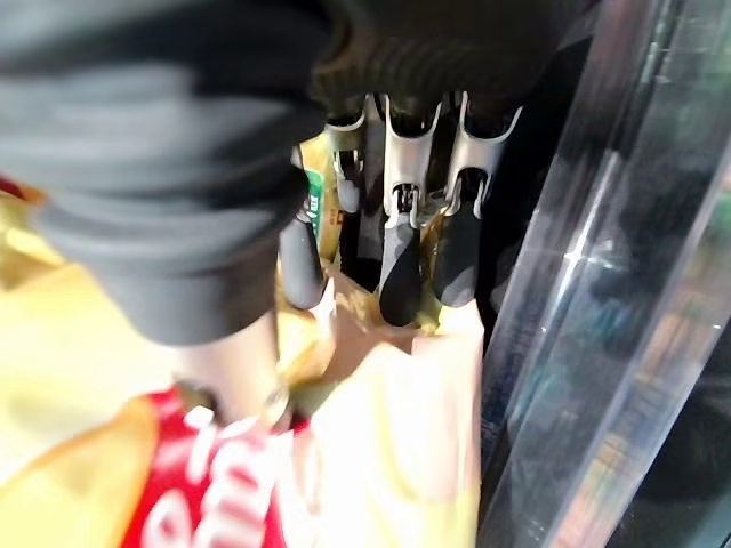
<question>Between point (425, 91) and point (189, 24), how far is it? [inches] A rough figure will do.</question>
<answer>2</answer>
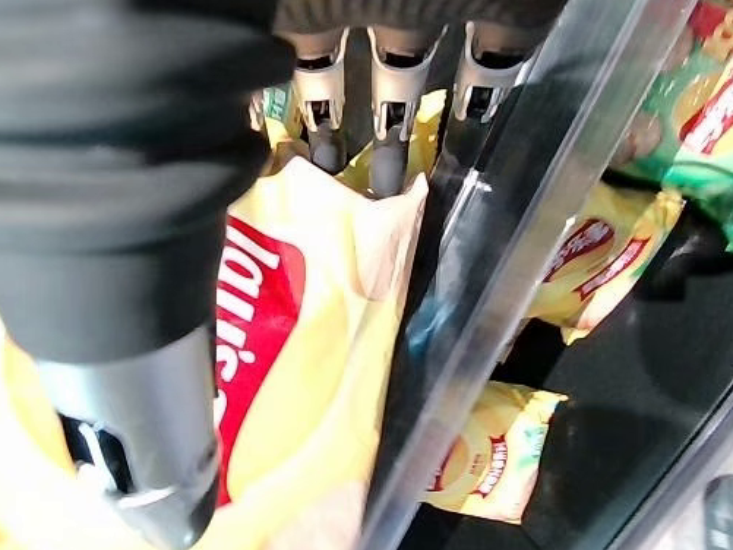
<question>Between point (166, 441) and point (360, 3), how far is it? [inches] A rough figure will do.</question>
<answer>3</answer>
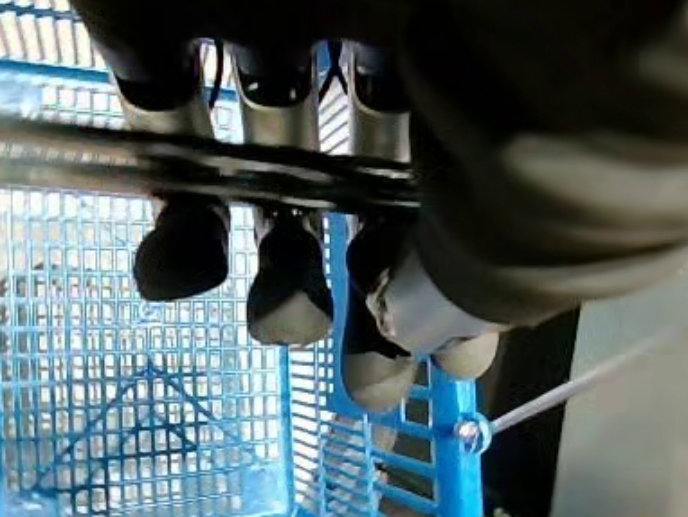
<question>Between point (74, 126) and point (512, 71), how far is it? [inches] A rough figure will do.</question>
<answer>3</answer>
